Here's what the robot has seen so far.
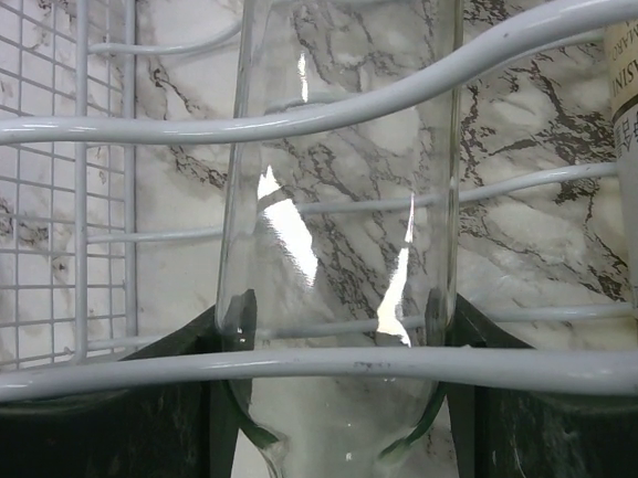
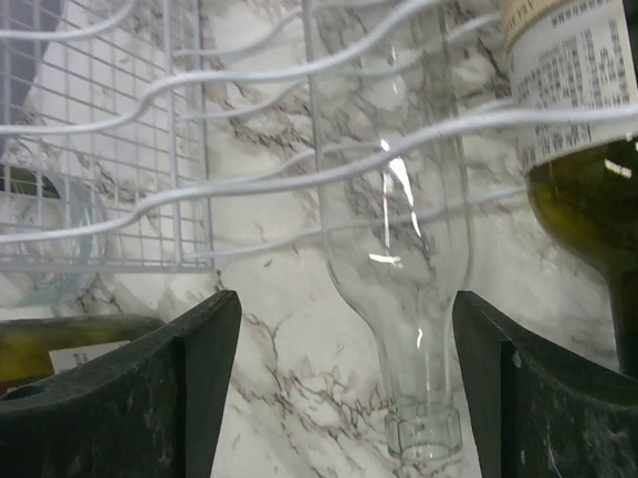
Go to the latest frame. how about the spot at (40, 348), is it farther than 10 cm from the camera Yes
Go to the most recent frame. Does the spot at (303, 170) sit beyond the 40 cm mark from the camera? No
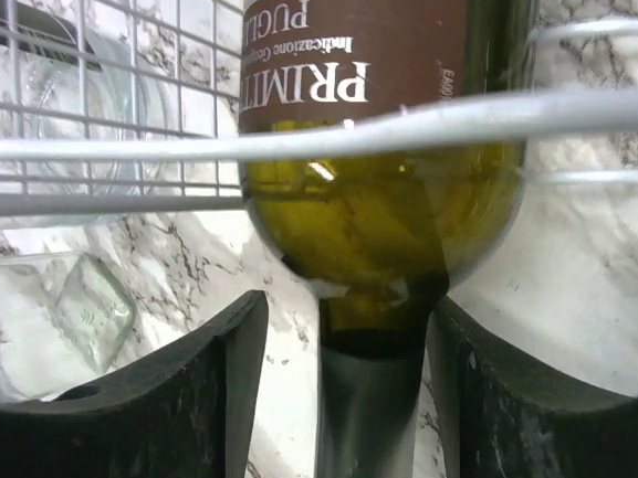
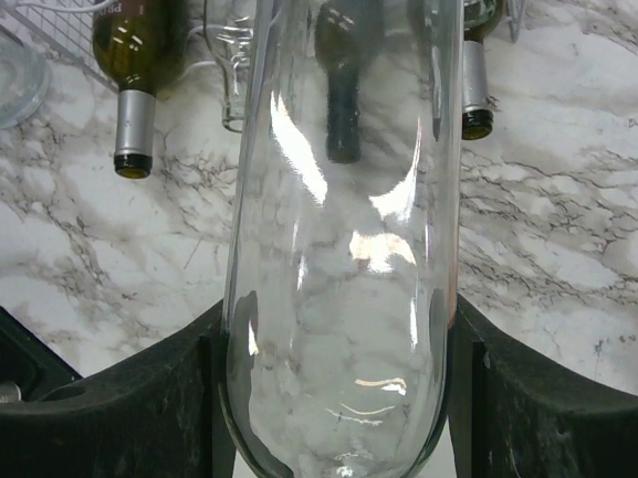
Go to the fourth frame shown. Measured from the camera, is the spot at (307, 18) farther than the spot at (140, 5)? No
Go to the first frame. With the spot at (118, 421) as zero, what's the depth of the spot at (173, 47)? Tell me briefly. Roughly 15.4 cm farther from the camera.
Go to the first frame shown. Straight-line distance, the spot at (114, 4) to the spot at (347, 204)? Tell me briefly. Best guess: 19.5 cm.
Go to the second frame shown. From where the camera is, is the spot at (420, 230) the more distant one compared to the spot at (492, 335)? Yes
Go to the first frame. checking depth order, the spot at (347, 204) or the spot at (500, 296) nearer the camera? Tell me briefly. The nearer one is the spot at (347, 204).
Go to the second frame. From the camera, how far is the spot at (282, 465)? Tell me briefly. Looks like 26.3 cm.
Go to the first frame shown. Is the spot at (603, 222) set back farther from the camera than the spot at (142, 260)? No
